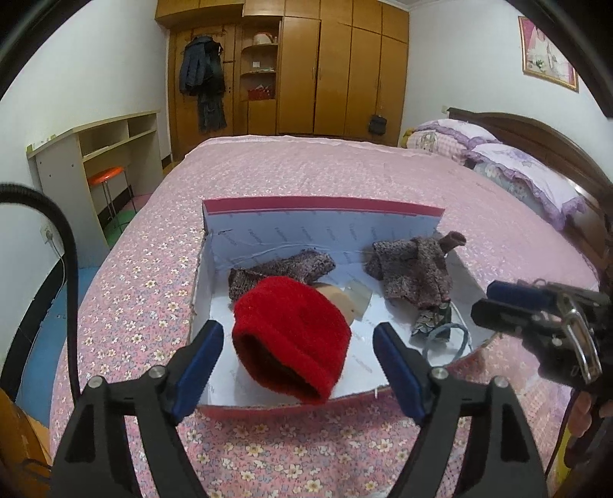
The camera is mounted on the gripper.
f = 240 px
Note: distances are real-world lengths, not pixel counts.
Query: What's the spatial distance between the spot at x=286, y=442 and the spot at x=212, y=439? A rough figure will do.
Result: 0.06 m
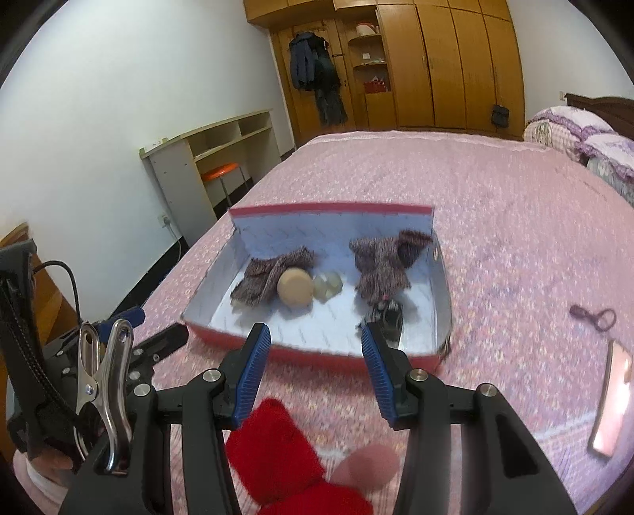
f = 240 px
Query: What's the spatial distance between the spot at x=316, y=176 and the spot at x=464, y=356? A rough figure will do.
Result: 0.61 m
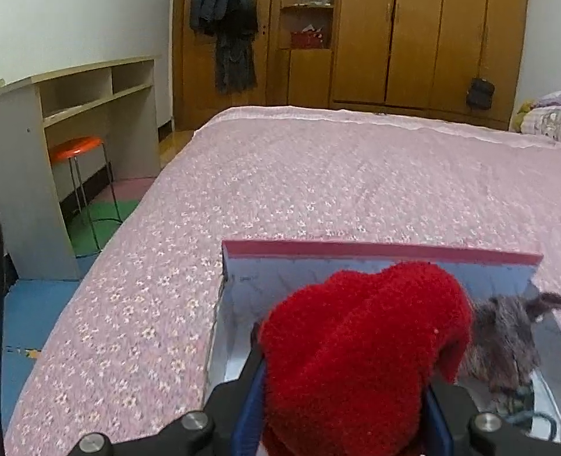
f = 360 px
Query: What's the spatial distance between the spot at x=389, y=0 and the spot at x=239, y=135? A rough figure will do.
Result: 2.19 m
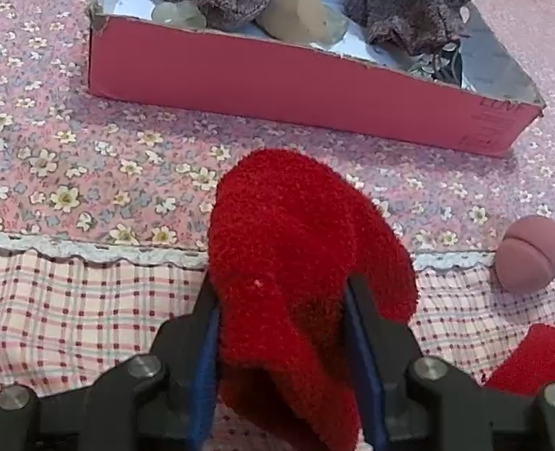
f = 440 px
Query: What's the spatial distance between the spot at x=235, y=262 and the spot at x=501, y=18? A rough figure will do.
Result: 0.69 m
